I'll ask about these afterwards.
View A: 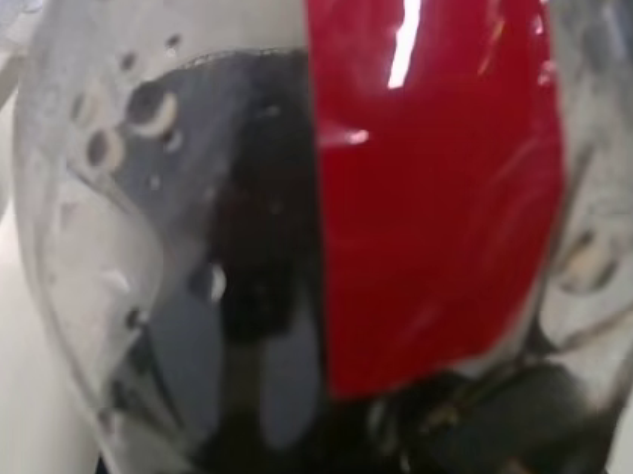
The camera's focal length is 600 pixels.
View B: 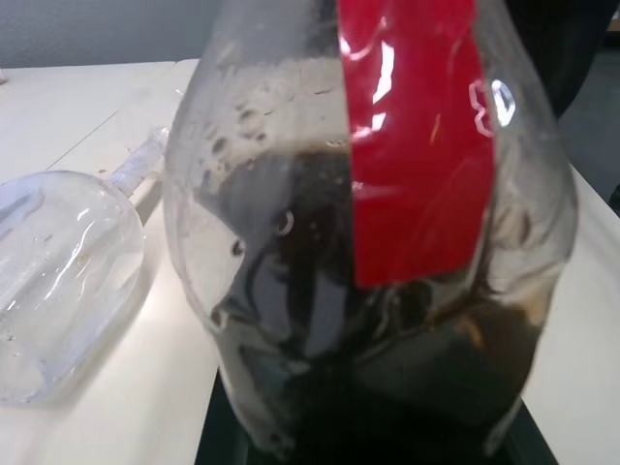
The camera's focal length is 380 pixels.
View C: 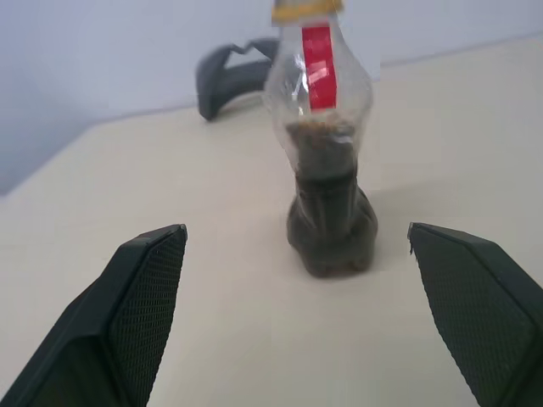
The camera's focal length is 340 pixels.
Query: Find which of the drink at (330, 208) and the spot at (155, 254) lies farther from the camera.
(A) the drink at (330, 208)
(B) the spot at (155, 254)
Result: A
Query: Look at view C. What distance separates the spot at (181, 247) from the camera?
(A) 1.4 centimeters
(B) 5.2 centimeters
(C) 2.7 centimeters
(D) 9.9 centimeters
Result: D
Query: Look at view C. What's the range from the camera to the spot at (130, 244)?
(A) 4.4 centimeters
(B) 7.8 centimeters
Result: B
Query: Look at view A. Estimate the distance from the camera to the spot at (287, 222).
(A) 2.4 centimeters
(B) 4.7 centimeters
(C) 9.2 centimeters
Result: C
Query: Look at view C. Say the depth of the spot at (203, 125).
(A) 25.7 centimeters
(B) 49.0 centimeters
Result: B
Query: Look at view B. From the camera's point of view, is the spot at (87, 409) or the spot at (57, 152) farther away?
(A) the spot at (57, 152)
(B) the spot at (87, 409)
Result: A
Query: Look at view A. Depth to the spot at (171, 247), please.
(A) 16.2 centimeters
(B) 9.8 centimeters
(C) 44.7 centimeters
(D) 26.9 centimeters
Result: B
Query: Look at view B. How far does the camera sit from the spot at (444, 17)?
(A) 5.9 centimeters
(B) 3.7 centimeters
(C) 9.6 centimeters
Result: C
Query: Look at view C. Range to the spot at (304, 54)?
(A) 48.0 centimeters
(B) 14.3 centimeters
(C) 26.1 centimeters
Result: B
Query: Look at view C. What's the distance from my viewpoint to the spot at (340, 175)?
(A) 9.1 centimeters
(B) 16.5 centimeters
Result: B
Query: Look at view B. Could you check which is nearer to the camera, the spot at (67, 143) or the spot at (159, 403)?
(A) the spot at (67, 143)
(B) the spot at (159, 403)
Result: B
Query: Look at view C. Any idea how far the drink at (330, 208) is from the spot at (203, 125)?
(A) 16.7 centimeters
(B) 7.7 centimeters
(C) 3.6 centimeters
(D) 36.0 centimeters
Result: D
